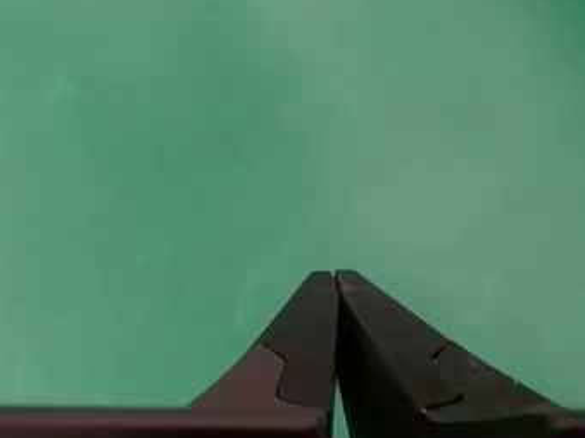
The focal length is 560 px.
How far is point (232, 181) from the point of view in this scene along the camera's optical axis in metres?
0.21

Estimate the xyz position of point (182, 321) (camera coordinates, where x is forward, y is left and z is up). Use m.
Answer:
(0.208, 0.041, -0.038)

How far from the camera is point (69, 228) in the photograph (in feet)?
0.74

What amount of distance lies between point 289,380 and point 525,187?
0.508ft

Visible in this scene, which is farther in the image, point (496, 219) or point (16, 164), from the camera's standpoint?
point (16, 164)

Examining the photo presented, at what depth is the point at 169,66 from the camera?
0.23m

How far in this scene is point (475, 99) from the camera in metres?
0.20

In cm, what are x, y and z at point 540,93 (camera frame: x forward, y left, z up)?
(19.9, -8.8, 4.4)

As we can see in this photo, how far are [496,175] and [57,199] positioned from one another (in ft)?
0.56

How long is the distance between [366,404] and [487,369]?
0.02 meters

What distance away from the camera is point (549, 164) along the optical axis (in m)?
0.19

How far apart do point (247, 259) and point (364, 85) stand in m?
0.08

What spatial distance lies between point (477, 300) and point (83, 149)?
0.541 feet

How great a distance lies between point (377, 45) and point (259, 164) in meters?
0.07

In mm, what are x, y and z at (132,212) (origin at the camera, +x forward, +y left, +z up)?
(221, 64, 3)

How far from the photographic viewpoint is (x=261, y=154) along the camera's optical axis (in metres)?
0.21

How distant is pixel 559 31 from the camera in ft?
0.66

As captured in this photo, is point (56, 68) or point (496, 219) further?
point (56, 68)

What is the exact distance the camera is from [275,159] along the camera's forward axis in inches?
8.41

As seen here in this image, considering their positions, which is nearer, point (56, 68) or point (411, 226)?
point (411, 226)

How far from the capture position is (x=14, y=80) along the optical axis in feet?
0.81
